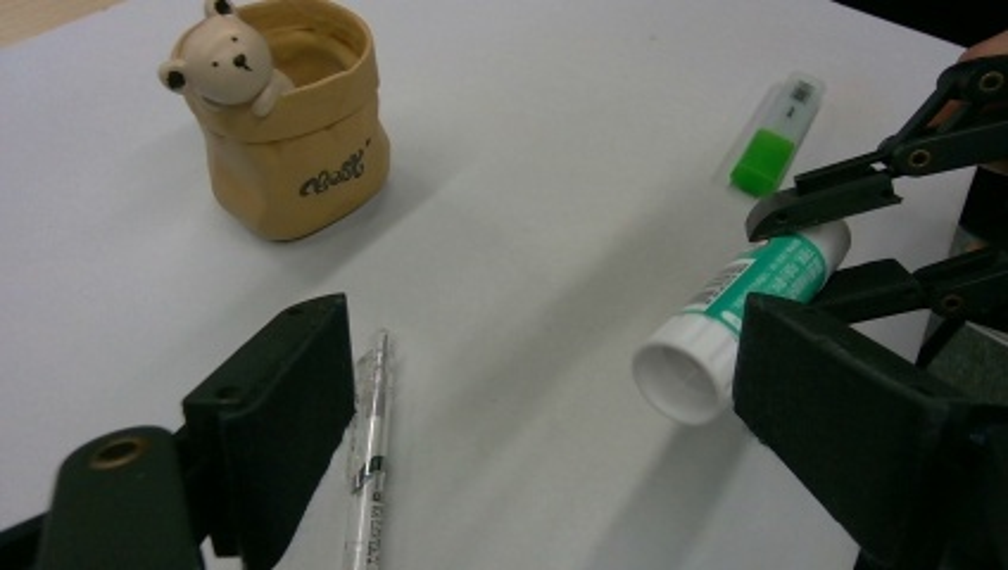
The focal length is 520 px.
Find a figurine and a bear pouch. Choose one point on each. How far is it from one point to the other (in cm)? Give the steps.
Figurine: pixel (222, 65), depth: about 16.7 cm
Bear pouch: pixel (298, 153), depth: about 20.9 cm
Gap in the image plane: about 2.0 cm
Depth gap = 20.9 - 16.7 = 4.2 cm
Straight-line distance = sqrt(gap in the image plane^2 + depth gap^2) = sqrt(2.0^2 + 4.2^2) = 4.7 cm
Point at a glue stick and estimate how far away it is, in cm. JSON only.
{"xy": [683, 362], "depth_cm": 13.2}
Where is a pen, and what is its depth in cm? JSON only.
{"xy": [376, 383], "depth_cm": 20.7}
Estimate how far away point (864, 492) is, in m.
0.070
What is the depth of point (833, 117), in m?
0.341
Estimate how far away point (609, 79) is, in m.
0.341
